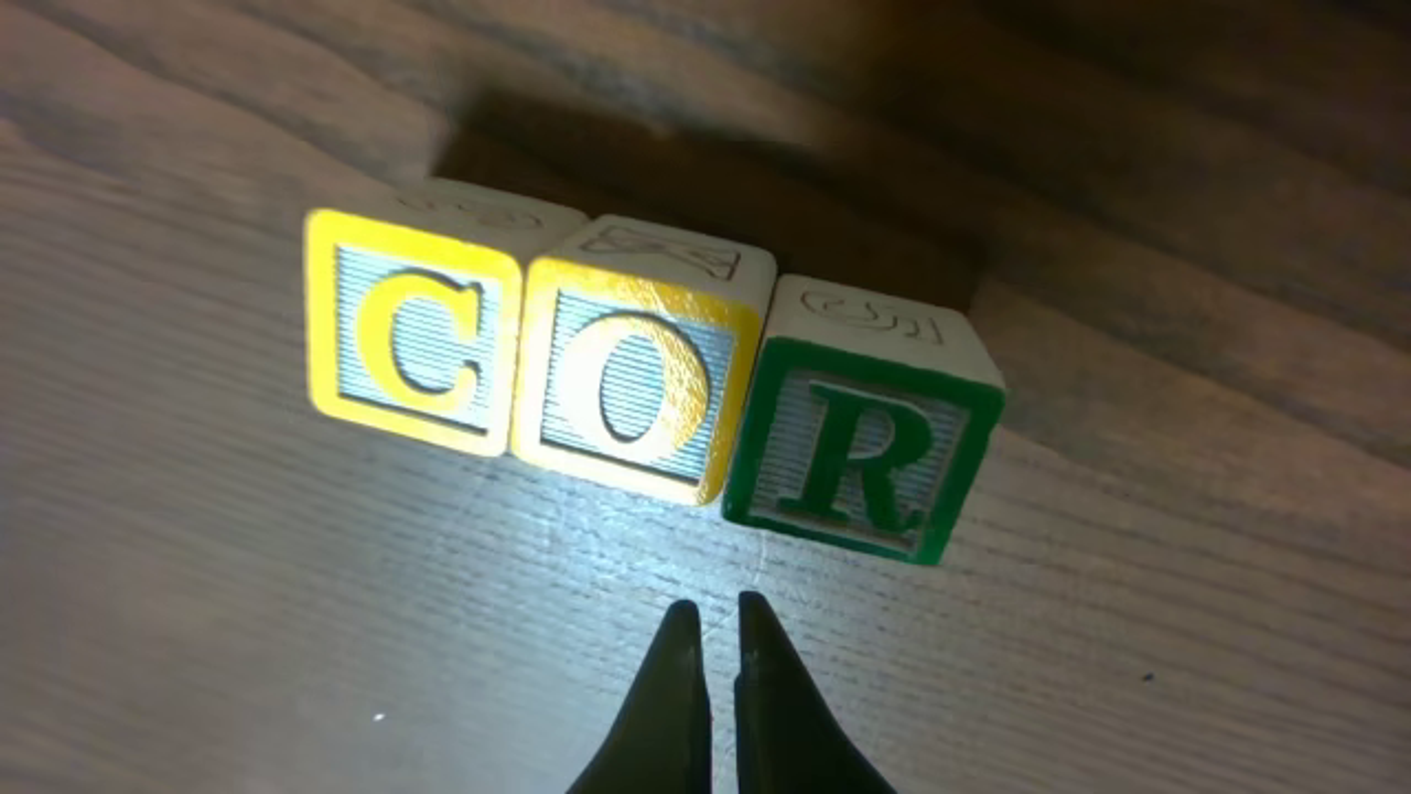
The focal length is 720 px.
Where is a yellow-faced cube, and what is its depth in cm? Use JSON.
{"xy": [644, 290], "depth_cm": 8.7}
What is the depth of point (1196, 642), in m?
0.127
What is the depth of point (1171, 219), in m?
0.101
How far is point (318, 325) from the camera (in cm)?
9.6
